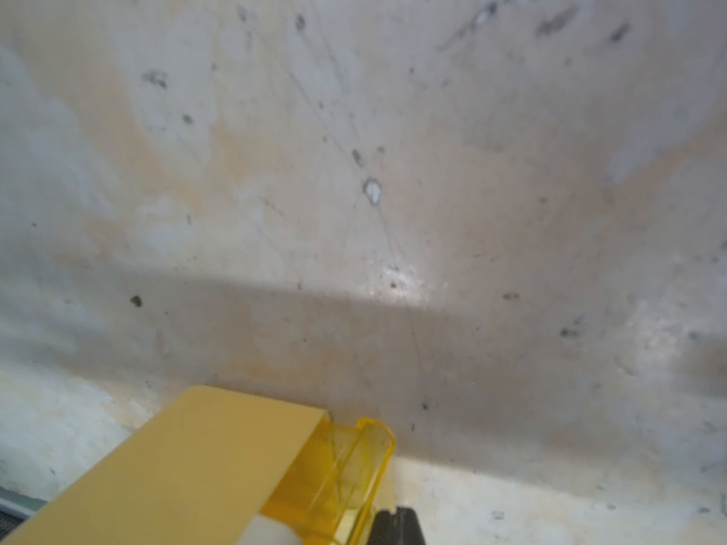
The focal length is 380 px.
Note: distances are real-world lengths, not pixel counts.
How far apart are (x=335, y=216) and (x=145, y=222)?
56 millimetres

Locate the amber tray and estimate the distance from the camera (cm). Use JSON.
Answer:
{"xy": [348, 468], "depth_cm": 10.0}

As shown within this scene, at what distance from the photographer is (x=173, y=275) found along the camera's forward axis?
0.361 feet

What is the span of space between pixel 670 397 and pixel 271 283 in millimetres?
92

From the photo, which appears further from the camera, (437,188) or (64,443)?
(64,443)

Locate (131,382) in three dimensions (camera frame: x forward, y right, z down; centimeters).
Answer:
(14.0, -8.1, 3.6)

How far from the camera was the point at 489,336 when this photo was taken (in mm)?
81

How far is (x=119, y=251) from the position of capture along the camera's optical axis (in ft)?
0.376

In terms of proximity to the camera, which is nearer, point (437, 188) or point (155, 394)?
point (437, 188)

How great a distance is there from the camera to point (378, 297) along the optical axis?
0.287 feet

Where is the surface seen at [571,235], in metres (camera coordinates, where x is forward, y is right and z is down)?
(0.067, 0.039, -0.006)

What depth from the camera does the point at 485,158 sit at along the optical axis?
6.8cm

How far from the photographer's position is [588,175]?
0.204ft

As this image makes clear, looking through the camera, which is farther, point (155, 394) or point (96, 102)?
point (155, 394)

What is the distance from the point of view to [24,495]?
22.0 centimetres

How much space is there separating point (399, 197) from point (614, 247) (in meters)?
0.041

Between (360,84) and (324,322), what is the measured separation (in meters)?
0.051

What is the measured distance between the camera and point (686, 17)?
0.051m
